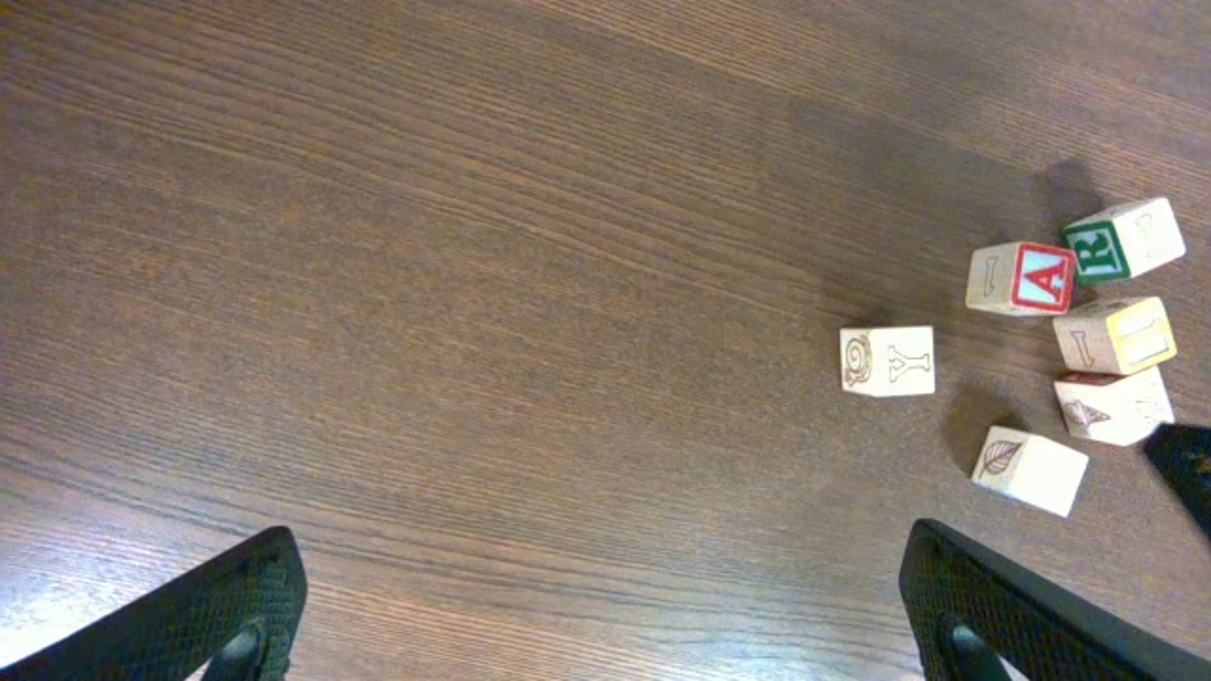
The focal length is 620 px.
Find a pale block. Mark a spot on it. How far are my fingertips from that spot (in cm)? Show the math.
Where the fingertips would meet: pixel (601, 558), depth ≈ 9.5 cm
Pale block: pixel (1117, 407), depth ≈ 28.6 cm
Forward = object depth - fingertip depth = 28.6 - 9.5 = 19.1 cm
Right of the fingertips ≈ 24.1 cm
Down from the fingertips ≈ -0.3 cm
Distance = sqrt(forward^2 + right^2 + down^2) = sqrt(19.1^2 + 24.1^2 + (-0.3)^2) = 30.8 cm
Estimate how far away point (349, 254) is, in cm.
27.5
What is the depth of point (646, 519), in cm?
29.3
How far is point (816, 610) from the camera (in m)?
0.303
